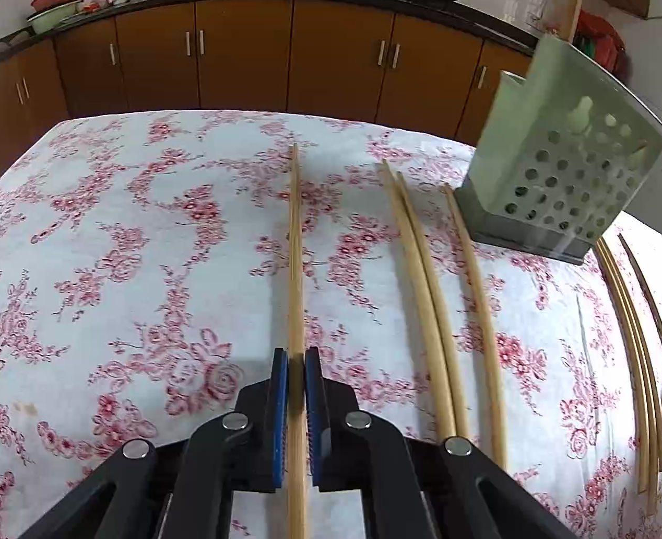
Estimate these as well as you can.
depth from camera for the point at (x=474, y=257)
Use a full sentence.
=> The point at (x=474, y=257) sits 18.4 cm from the camera.
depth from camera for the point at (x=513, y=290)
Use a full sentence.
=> The point at (x=513, y=290) sits 17.8 cm from the camera.
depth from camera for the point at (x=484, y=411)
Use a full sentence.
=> The point at (x=484, y=411) sits 12.6 cm from the camera.
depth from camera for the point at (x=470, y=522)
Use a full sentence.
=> The point at (x=470, y=522) sits 4.1 cm from the camera.
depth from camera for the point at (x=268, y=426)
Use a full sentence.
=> The point at (x=268, y=426) sits 7.0 cm from the camera.
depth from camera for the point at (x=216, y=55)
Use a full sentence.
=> The point at (x=216, y=55) sits 101.0 cm from the camera.
